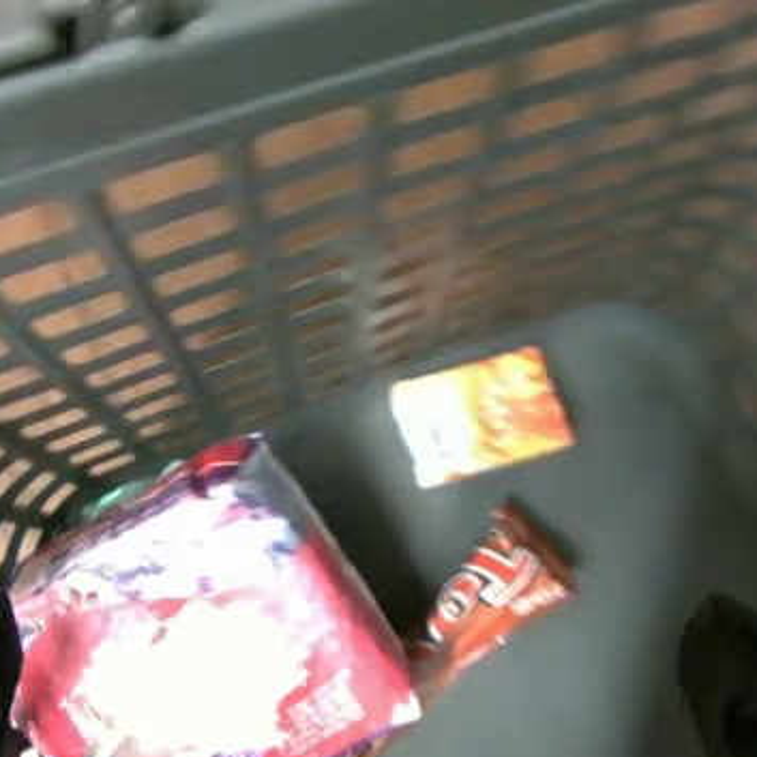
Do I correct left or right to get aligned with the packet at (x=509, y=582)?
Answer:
right
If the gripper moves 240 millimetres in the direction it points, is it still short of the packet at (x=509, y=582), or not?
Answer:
no
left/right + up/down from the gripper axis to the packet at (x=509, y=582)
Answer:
right 74 millimetres, down 145 millimetres
